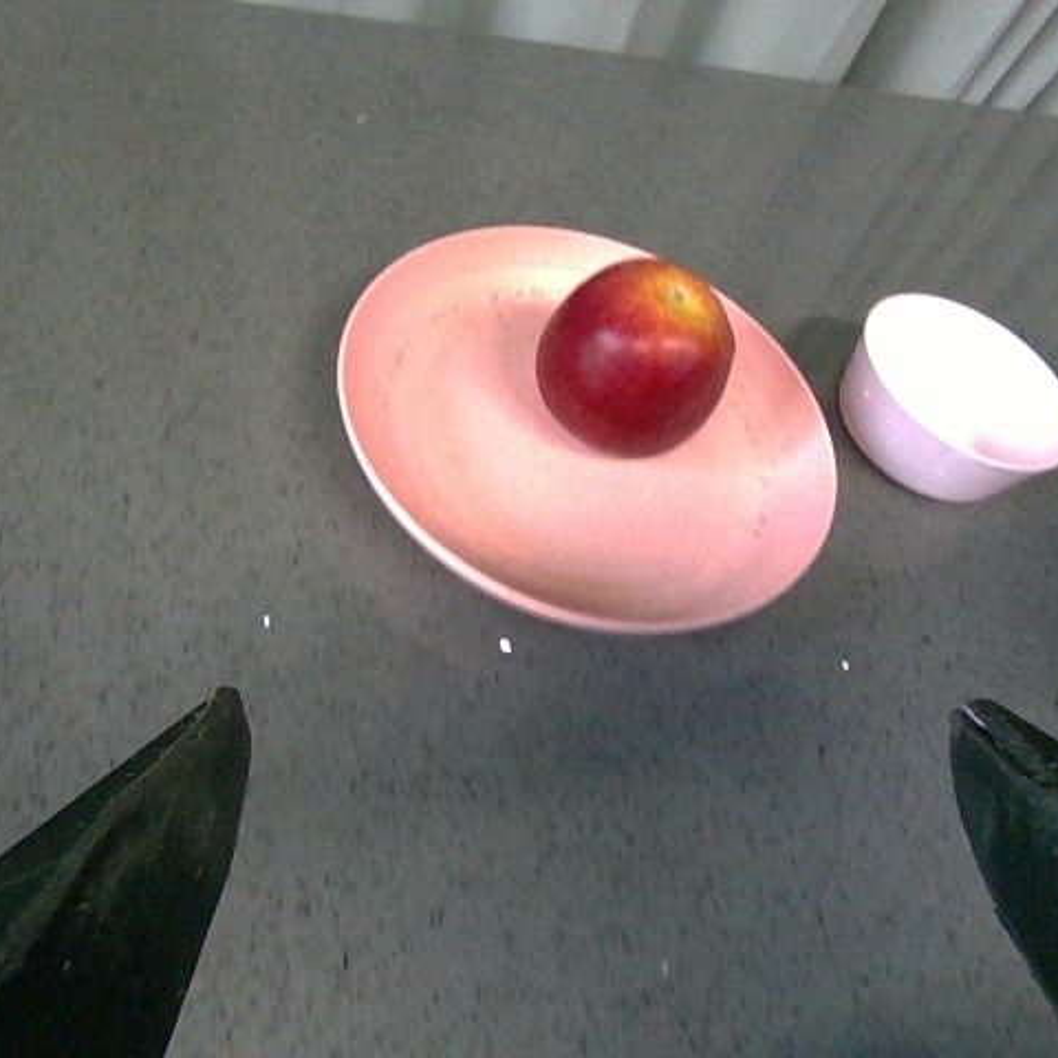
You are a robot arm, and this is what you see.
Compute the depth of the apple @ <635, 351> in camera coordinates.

34.8 cm

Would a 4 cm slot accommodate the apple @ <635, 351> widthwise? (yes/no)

no

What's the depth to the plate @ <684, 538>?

36.8 cm

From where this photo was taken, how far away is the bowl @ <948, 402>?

47.1 cm

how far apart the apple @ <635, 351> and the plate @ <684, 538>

8.0 cm

